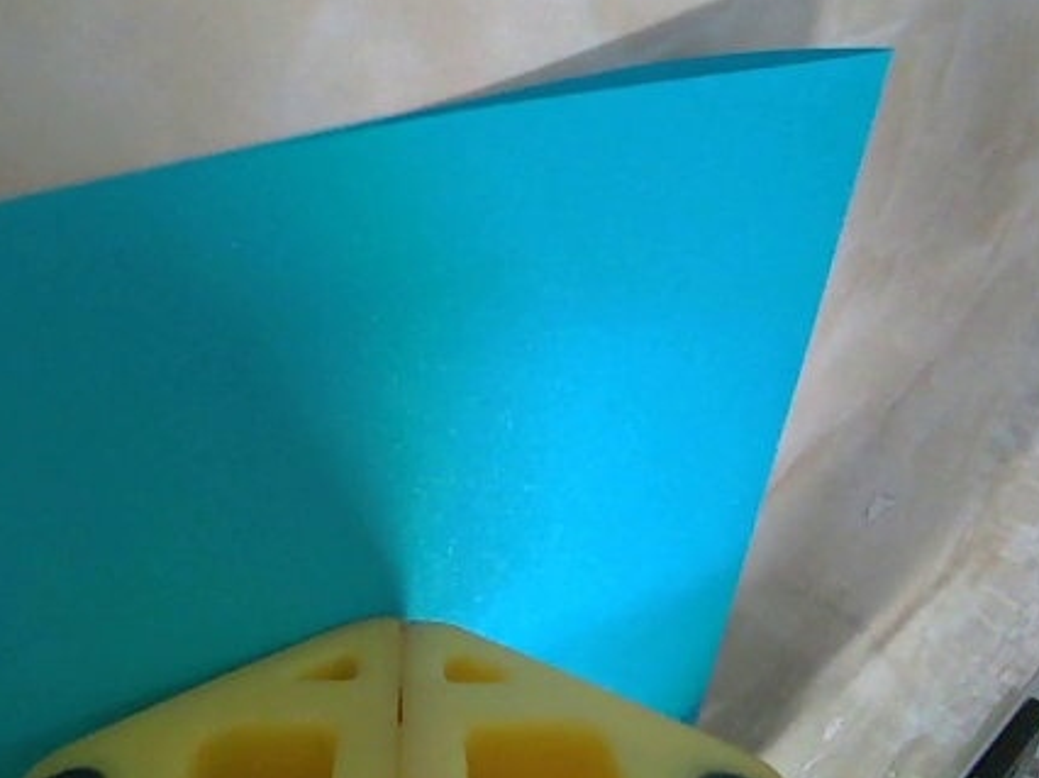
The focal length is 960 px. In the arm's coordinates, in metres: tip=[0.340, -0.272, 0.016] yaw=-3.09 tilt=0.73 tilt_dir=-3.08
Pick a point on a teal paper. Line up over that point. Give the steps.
Teal paper: at (452, 362)
Where the gripper would land: (390, 663)
Offset right in the image ≈ 0.005 m
Offset up in the image ≈ 0.033 m
Image right, in the arm's axes = (cos(yaw), sin(yaw)) = (cos(-3.09), sin(-3.09)) = (-0.999, -0.052)
Image up, in the arm's axes = (-sin(yaw), cos(yaw)) = (0.052, -0.999)
Move = offset right × image right + offset up × image up = 0.005 × (-0.999, -0.052) + 0.033 × (0.052, -0.999) = (-0.003, -0.033) m
Goal = tip + move = (0.340, -0.272) + (-0.003, -0.033) = (0.337, -0.305) m
Length of the move = √((-0.003)² + (-0.033)²) = 0.033 m
Already lined up (within 0.02 m)? 0.033 ≥ 0.02, so no
